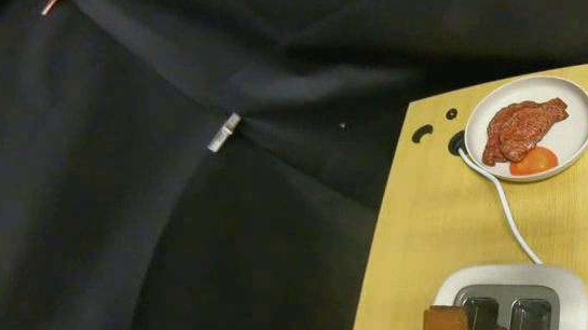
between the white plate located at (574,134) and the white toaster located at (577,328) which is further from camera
The white plate.
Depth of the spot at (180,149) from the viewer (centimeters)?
Around 77.6 centimetres.
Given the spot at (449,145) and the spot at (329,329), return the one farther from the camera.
The spot at (329,329).
